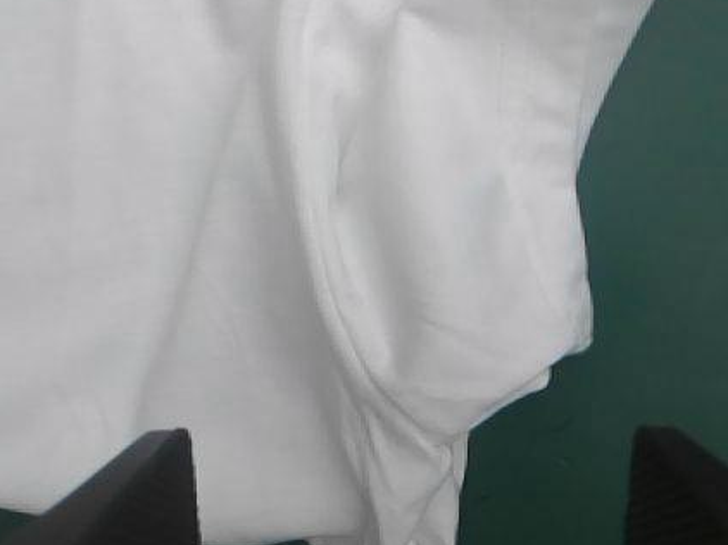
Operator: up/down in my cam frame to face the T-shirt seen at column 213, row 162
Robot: up
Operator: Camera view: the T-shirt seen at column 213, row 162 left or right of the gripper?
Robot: left
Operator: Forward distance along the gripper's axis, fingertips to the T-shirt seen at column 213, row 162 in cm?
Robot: approximately 13.5 cm
